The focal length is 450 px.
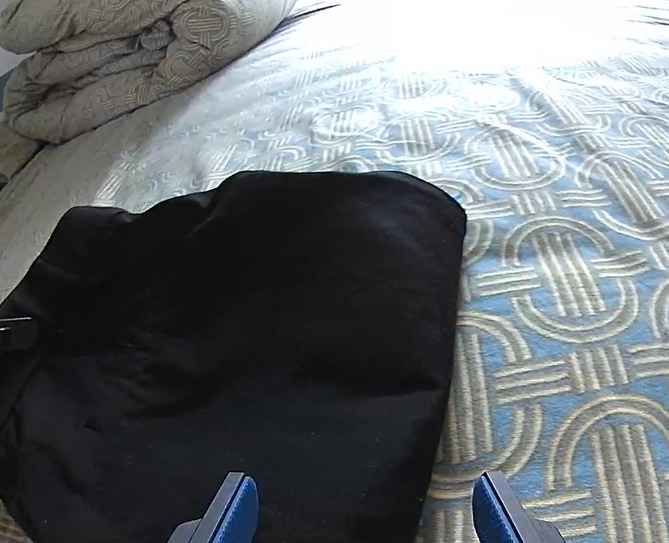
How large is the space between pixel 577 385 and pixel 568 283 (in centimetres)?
5.9

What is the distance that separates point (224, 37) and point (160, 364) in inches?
28.08

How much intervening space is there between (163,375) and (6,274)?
0.47 meters

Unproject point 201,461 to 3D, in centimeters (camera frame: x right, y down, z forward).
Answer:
(-5.8, 7.8, 17.1)

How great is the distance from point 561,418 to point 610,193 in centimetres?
16.1

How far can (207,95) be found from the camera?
0.67 meters

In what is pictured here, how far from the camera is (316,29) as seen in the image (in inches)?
31.24

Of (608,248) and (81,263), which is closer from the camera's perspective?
(608,248)

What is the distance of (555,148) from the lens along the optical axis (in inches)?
11.24

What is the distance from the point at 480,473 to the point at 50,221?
2.102 ft

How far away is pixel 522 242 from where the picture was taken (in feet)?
0.74

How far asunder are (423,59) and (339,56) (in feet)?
0.48

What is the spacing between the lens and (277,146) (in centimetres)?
41.7

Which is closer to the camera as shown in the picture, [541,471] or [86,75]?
[541,471]

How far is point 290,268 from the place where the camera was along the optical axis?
0.22 m

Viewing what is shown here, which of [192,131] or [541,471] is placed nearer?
[541,471]

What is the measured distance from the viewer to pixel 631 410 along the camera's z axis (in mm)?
142

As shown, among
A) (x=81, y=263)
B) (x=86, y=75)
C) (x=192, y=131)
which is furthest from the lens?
(x=86, y=75)

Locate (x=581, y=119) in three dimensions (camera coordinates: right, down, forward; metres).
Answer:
(0.191, -0.132, 0.304)

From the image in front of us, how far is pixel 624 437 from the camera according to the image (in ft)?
0.45

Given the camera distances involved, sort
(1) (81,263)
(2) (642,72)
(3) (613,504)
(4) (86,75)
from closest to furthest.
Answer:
(3) (613,504) < (1) (81,263) < (2) (642,72) < (4) (86,75)

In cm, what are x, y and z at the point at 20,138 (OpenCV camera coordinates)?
(-80.0, -38.8, 90.4)

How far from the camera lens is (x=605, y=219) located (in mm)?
222
